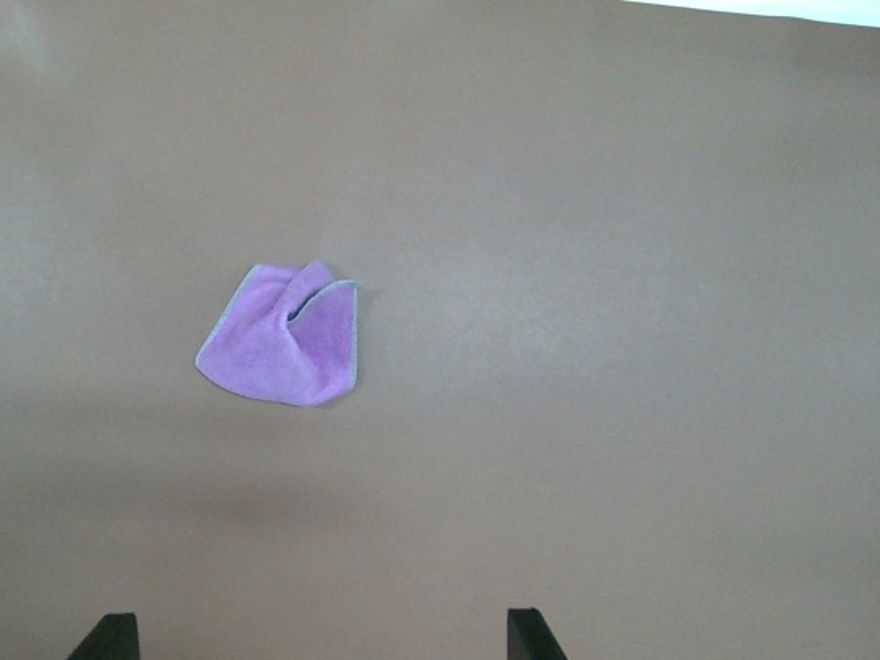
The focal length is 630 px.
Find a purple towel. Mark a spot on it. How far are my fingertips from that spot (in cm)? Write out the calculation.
Where the fingertips would meet: pixel (326, 617), depth: about 16.4 cm
Purple towel: pixel (283, 342), depth: about 56.9 cm
Forward = object depth - fingertip depth = 56.9 - 16.4 = 40.5 cm
Right of the fingertips: about -6.5 cm
Down from the fingertips: about -10.2 cm
Distance = sqrt(forward^2 + right^2 + down^2) = sqrt(40.5^2 + (-6.5)^2 + (-10.2)^2) = 42.3 cm
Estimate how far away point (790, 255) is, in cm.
60.3
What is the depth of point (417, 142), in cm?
59.7
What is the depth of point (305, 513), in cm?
62.2
